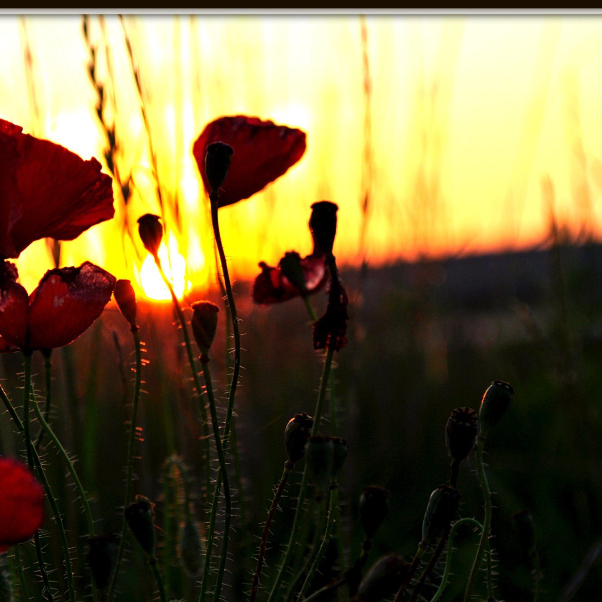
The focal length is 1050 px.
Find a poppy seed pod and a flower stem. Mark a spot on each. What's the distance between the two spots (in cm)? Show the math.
Poppy seed pod: pixel (439, 511), depth ≈ 32.1 cm
Flower stem: pixel (127, 467), depth ≈ 34.3 cm
Offset across the image ≈ 9.8 cm
Depth offset = 34.3 - 32.1 = 2.2 cm
Straight-line distance = sqrt(offset across the image^2 + depth offset^2) = sqrt(9.8^2 + 2.2^2) = 10.0 cm
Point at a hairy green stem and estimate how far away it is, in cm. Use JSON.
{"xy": [483, 536], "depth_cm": 31.2}
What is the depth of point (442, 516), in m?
0.320
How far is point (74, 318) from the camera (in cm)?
31.8
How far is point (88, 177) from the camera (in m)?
0.312
